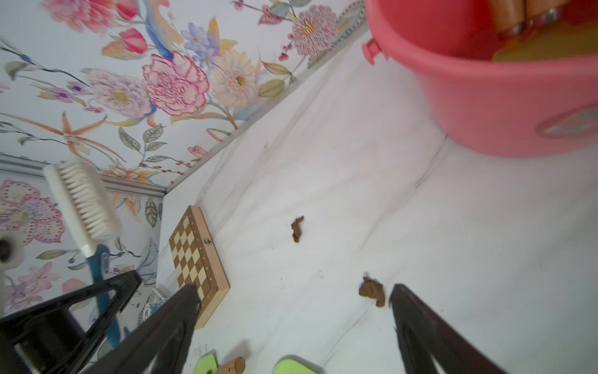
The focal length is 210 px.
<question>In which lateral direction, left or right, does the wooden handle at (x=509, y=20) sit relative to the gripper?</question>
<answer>right</answer>
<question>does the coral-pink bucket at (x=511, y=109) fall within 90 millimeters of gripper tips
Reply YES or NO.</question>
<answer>NO.</answer>
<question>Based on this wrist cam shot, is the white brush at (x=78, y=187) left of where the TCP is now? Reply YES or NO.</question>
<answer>YES.</answer>
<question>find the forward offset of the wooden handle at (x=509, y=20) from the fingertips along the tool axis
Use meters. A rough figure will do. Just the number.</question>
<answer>0.16</answer>
